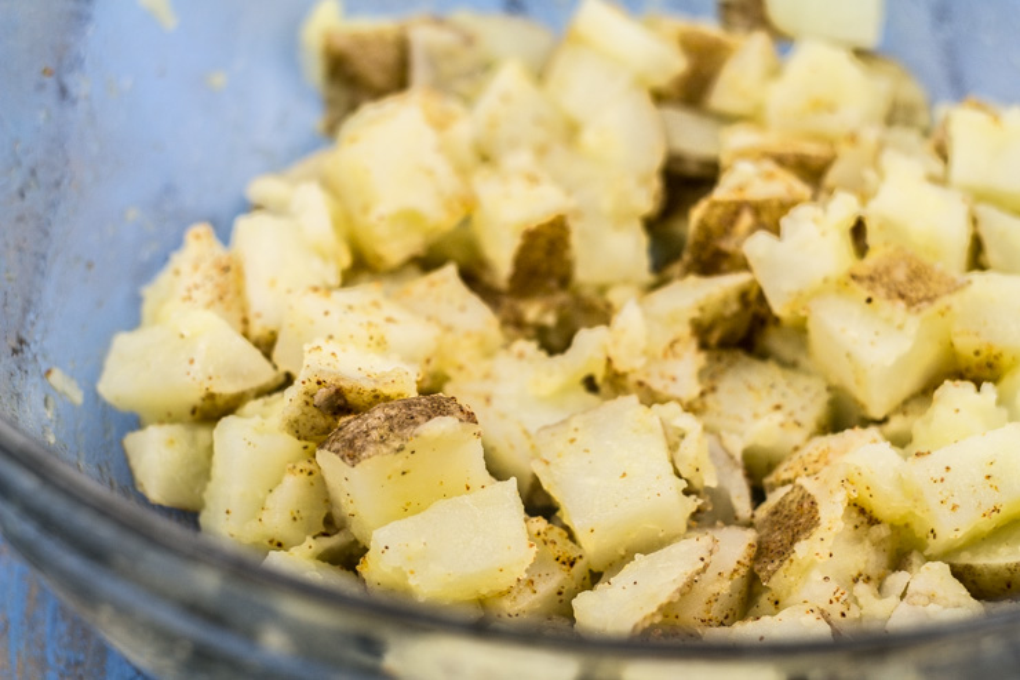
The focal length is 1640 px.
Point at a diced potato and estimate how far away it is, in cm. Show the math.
Position in the image: (182, 368)
Edges: (99, 377), (269, 363)
Span in pixels = sqrt((269 - 99)^2 + (377 - 363)^2) = 171 px
True span ≈ 2.2 cm
Distance = focal length * true span / span in pixels = 1640 * 2.2 / 171 = 21.1 cm
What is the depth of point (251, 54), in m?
0.275
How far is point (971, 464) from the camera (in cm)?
19.4
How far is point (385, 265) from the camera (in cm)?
24.0
